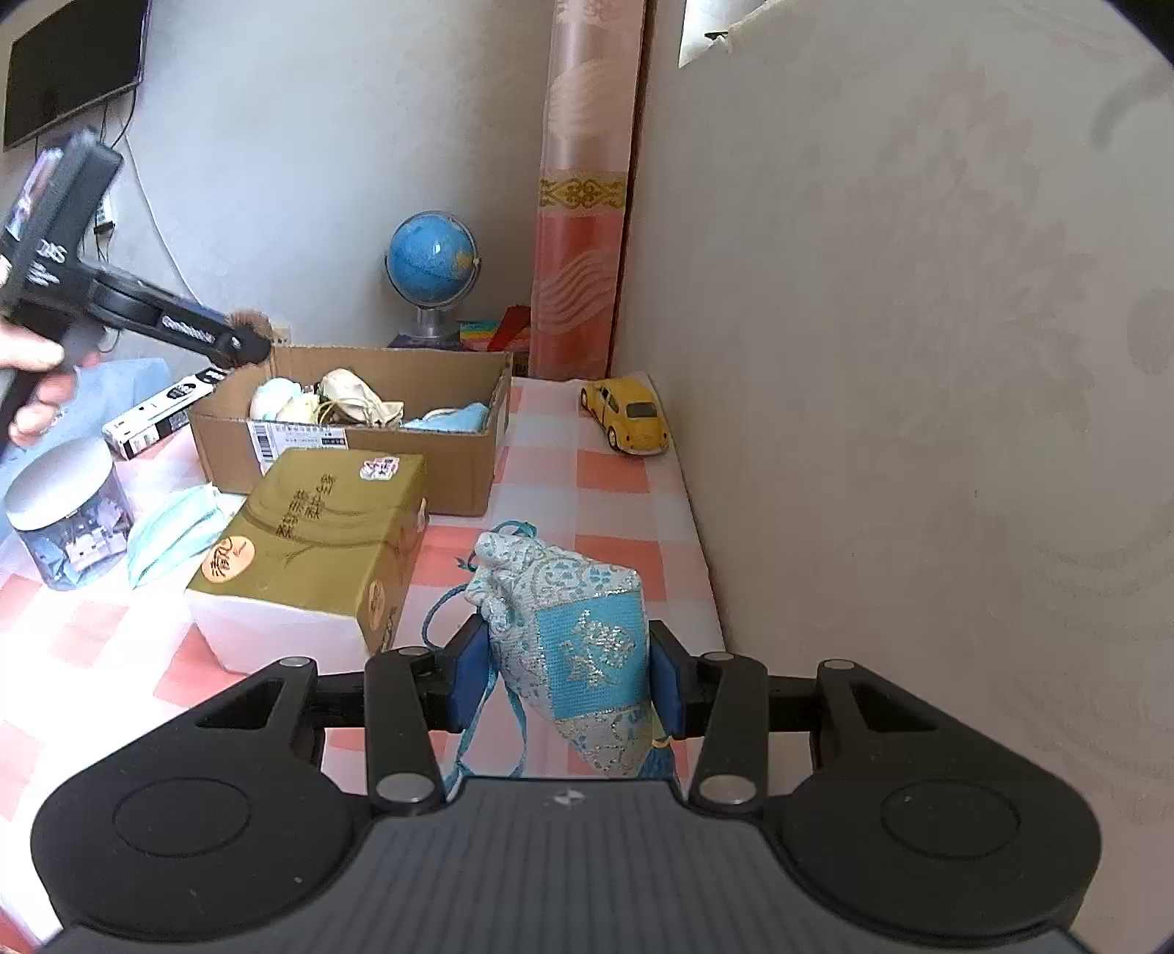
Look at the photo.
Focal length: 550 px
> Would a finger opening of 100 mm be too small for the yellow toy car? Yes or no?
No
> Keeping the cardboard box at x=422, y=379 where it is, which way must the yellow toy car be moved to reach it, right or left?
Left
